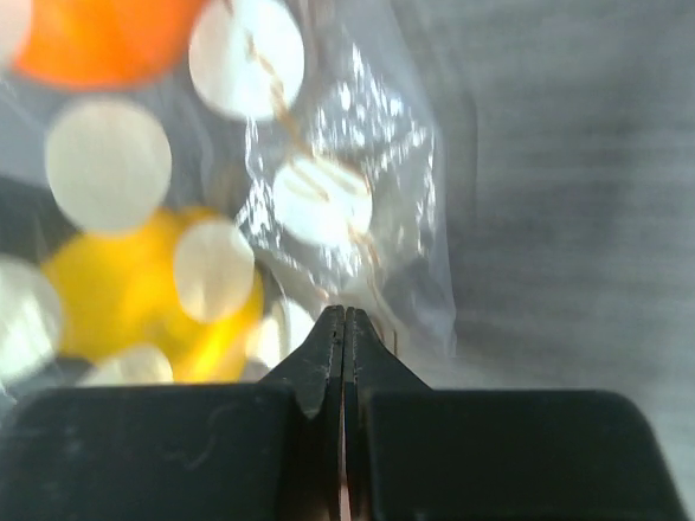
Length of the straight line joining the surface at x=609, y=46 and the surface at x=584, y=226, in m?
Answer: approximately 0.038 metres
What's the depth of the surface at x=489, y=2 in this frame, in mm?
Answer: approximately 97 millimetres
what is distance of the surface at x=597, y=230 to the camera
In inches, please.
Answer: approximately 4.1 inches
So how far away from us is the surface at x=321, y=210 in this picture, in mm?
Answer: approximately 129 millimetres
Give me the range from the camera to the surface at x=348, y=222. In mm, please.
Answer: approximately 128 millimetres
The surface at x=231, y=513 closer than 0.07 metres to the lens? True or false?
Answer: true
